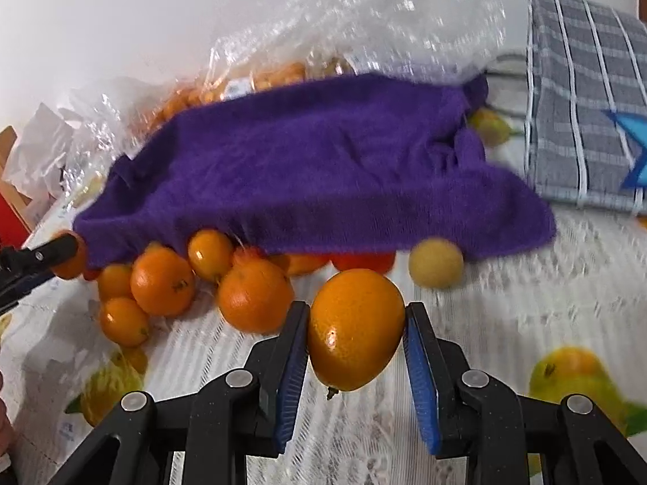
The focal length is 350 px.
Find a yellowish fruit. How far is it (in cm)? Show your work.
Location: (437, 262)
Endpoints: (409, 263), (463, 263)
Apparent span = 463 − 409 = 54 px
Actual span ≈ 2.7 cm
Distance = focal length × actual span ÷ apparent span = 350 × 2.7 ÷ 54 = 17.5 cm
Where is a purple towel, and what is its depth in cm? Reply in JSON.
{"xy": [370, 162], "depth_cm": 26.8}
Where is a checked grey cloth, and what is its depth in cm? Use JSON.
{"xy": [596, 61], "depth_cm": 25.9}
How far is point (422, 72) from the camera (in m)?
0.302
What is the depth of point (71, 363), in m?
0.178
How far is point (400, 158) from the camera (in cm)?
26.3
